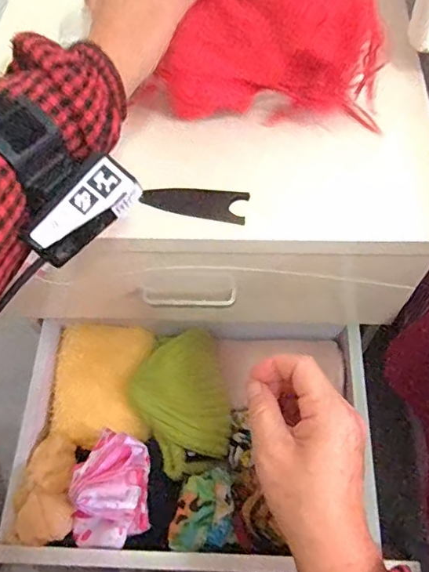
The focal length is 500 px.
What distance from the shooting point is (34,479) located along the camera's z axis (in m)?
0.563

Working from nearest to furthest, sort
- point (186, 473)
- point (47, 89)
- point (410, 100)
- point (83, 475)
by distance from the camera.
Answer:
point (47, 89) → point (410, 100) → point (83, 475) → point (186, 473)

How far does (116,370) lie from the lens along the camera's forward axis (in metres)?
0.633

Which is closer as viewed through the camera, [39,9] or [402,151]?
[402,151]

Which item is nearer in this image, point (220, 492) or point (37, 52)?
point (37, 52)

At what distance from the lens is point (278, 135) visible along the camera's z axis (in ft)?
1.597

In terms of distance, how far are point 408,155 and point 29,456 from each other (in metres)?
0.530

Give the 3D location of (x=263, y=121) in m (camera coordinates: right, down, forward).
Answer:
(0.049, -0.164, 0.491)

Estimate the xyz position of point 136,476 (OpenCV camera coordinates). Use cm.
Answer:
(-8.7, 21.4, 56.7)

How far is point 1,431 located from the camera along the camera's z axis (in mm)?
829

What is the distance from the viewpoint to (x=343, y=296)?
0.653 metres

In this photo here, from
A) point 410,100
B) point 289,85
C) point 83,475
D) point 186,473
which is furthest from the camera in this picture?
point 186,473

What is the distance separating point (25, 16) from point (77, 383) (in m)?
0.483

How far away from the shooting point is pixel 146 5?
1.019 ft

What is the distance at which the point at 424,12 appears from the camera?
456 mm

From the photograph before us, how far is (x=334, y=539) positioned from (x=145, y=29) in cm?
31.9

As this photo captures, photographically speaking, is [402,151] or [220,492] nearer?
[402,151]

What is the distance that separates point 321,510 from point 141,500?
0.345 metres

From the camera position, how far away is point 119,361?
638 millimetres

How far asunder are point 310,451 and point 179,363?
0.382 metres

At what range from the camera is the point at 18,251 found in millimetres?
284

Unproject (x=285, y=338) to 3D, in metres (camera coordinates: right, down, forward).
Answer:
(0.099, 0.073, 0.693)

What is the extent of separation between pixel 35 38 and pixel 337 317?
51.1 cm
